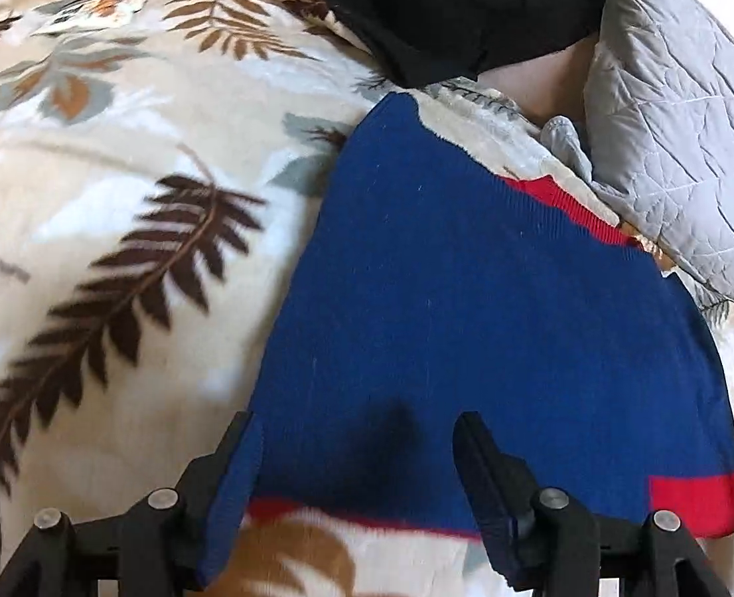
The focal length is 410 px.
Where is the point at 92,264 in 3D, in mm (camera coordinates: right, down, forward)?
(-123, -17, 153)

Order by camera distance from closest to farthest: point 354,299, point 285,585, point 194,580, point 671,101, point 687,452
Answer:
point 194,580 → point 285,585 → point 354,299 → point 687,452 → point 671,101

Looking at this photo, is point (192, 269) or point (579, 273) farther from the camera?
point (579, 273)

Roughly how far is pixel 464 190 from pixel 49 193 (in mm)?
239

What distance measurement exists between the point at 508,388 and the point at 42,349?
204 mm

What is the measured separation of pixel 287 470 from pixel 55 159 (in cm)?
20.6

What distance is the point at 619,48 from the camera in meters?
0.325

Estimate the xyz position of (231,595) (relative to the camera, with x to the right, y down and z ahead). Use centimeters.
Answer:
(-4.7, 10.4, 11.0)

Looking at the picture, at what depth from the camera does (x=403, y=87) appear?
1.127 feet

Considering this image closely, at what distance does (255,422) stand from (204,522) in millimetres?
43

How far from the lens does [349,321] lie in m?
0.160

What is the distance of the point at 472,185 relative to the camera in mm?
250

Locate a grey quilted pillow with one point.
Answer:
(695, 178)

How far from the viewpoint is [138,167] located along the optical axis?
0.615 ft

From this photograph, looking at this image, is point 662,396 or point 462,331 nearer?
point 462,331

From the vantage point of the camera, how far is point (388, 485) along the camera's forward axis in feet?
0.443

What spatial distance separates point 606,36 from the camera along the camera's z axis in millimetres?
345

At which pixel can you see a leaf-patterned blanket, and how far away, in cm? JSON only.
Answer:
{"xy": [25, 231], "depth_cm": 14.6}

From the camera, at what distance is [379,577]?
0.134 meters
